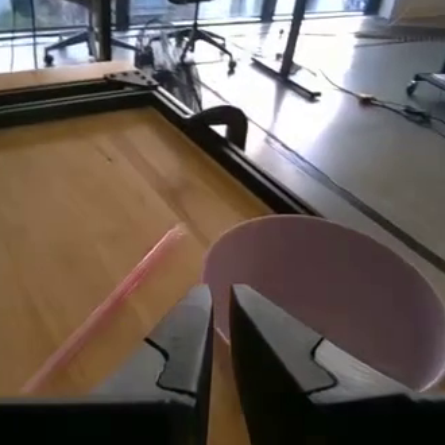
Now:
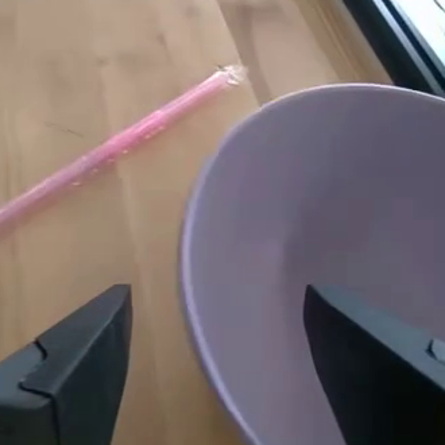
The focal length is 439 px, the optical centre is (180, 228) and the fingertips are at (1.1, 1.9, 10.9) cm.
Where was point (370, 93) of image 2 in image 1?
[270, 220]
